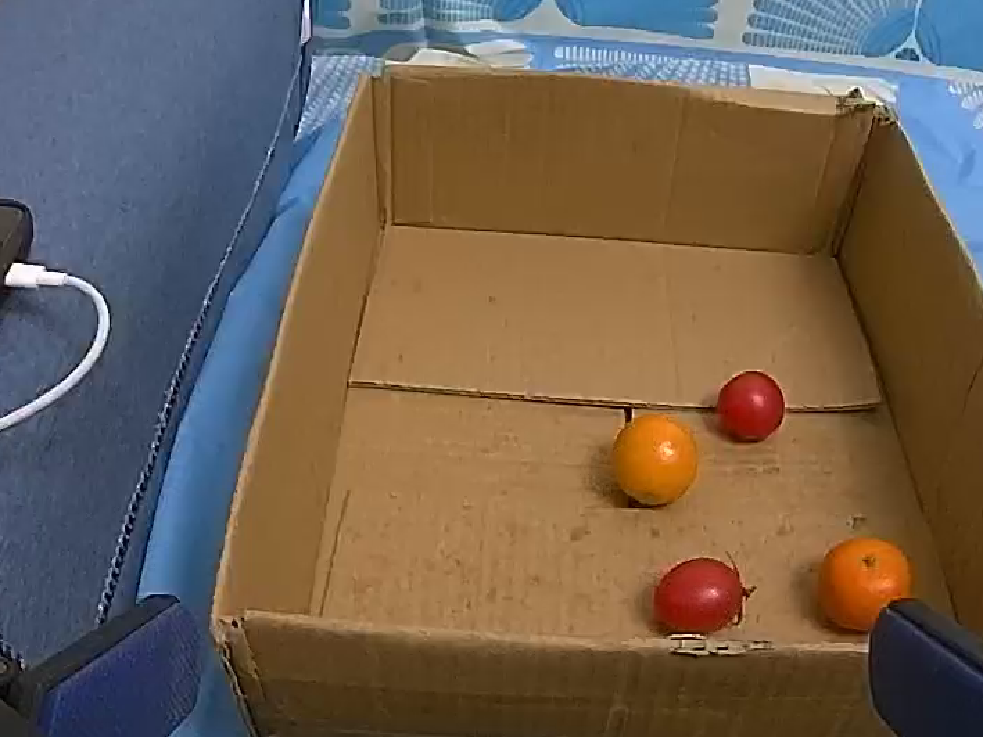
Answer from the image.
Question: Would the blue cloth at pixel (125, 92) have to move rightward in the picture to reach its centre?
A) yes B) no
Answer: A) yes

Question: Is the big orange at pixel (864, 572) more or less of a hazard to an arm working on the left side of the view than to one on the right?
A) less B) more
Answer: A) less

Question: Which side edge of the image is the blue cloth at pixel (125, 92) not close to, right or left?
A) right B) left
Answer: A) right

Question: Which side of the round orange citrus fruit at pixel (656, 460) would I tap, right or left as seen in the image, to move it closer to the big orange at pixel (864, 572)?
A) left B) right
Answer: A) left

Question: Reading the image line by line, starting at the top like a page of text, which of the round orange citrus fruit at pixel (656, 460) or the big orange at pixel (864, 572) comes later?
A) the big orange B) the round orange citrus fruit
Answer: A) the big orange

